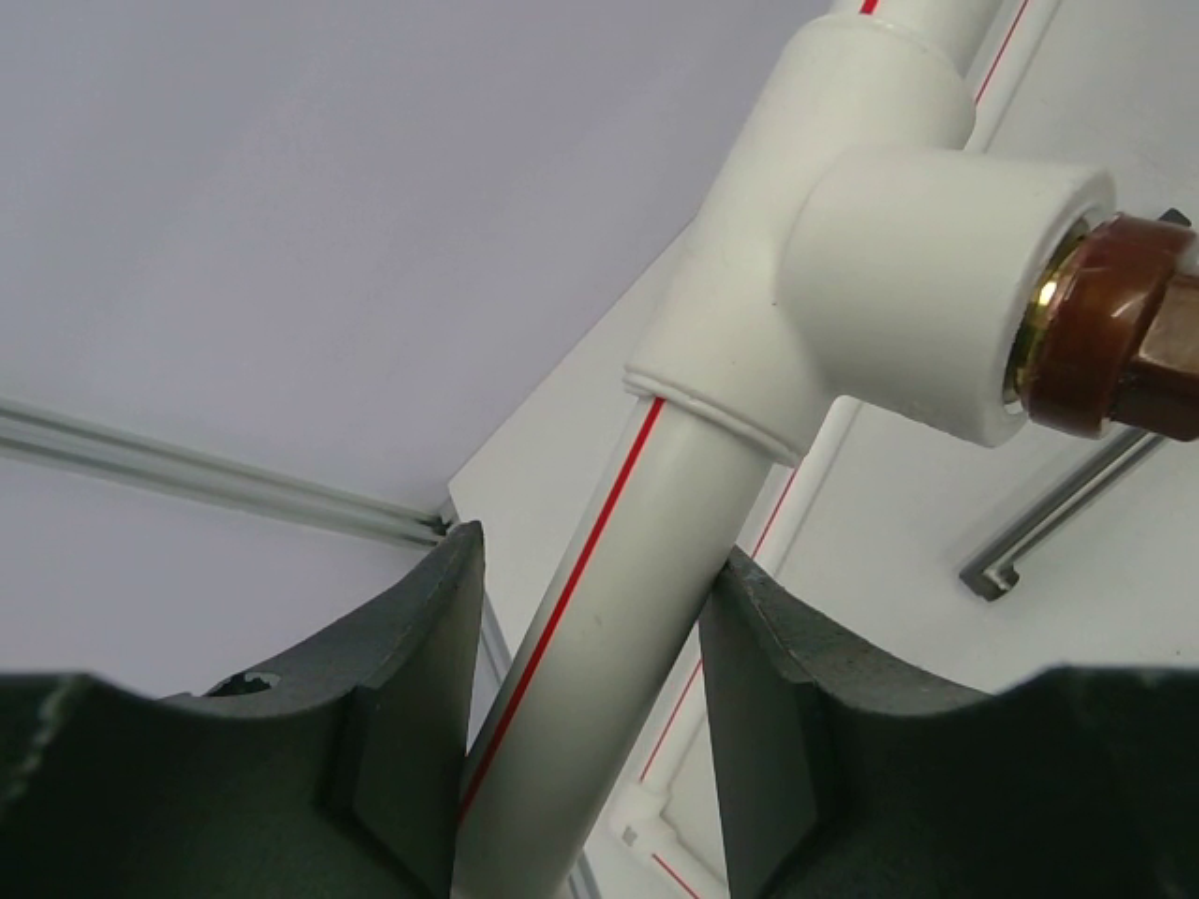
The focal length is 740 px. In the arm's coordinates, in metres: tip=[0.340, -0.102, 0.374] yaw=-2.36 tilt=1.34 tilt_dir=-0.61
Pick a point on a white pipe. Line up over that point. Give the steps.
White pipe: at (671, 504)
Going straight down, the gripper lands at: (991, 680)
Error right in the image ≈ 0.033 m, ignoring height (the point only appears left of the landing spot because of the viewpoint)
Error up in the image ≈ -0.004 m
Image right, in the arm's axes = (cos(yaw), sin(yaw)) = (cos(-2.36), sin(-2.36)) = (-0.710, -0.704)
Image up, in the arm's axes = (-sin(yaw), cos(yaw)) = (0.704, -0.710)
Move = error right · image right + error up · image up = 0.033 · (-0.710, -0.704) + (-0.004) · (0.704, -0.710) = (-0.026, -0.020) m
New position = tip + move = (0.340, -0.102) + (-0.026, -0.020) = (0.314, -0.122) m
Length of the move = √((-0.026)² + (-0.020)²) = 0.033 m
Lined up already (within 0.02 m)? 0.033 ≥ 0.02, so no
